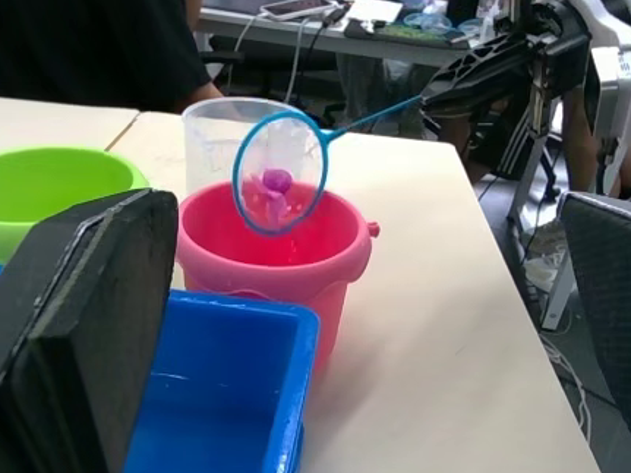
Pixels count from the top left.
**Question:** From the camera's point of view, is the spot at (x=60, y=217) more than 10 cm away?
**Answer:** No

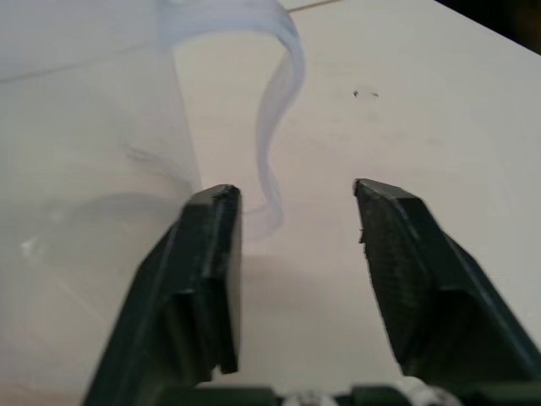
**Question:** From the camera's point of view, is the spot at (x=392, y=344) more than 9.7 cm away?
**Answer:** No

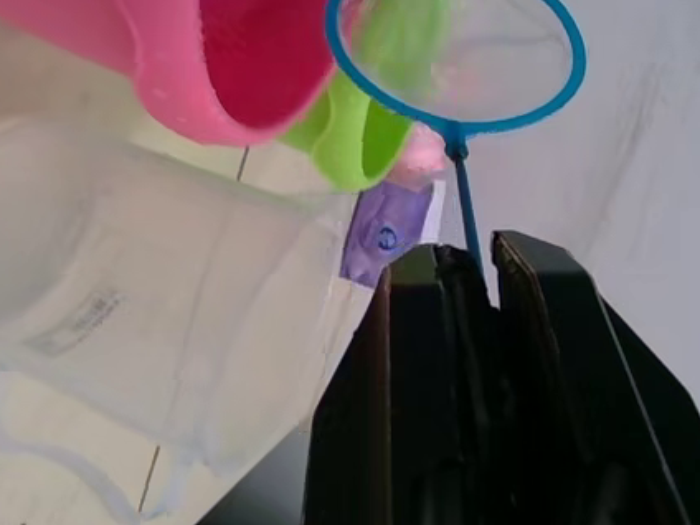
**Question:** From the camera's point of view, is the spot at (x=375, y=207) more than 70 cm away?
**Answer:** No

